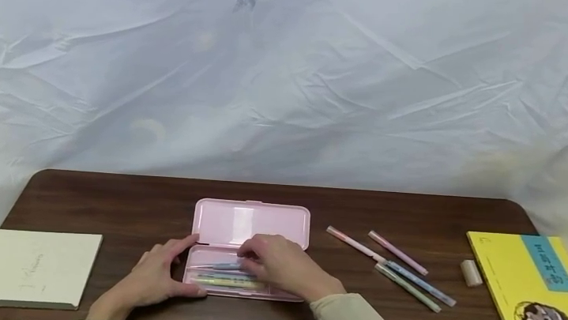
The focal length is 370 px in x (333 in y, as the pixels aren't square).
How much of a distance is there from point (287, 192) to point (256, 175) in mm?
91

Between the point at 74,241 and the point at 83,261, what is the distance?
52mm

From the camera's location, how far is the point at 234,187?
0.764m

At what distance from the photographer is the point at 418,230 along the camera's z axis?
0.710 metres

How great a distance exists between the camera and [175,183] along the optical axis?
2.438 feet

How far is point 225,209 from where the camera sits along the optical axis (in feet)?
2.019

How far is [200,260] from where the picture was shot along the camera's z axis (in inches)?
22.97

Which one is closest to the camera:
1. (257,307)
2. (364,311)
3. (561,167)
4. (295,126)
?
(364,311)

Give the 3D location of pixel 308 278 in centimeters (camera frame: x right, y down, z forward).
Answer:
(3.3, 17.9, 48.6)

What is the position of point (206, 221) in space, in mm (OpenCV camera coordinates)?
(-133, 117, 611)

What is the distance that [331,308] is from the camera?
0.446m

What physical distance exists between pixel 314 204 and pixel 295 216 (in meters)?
0.119

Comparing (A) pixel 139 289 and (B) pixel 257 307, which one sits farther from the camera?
(B) pixel 257 307

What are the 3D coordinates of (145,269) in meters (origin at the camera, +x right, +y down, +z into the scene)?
(-0.203, 0.177, 0.503)

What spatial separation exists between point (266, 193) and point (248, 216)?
13.4cm

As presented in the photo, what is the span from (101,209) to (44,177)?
15.4 cm

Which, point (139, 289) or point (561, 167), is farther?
point (561, 167)

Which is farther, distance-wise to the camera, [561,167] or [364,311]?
[561,167]

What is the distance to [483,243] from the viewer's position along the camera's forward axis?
695mm

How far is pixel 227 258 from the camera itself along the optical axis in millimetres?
594

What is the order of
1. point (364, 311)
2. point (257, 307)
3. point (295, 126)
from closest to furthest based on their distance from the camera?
point (364, 311), point (257, 307), point (295, 126)

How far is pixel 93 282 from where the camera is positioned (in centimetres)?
53.2

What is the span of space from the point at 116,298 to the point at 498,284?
0.605 m
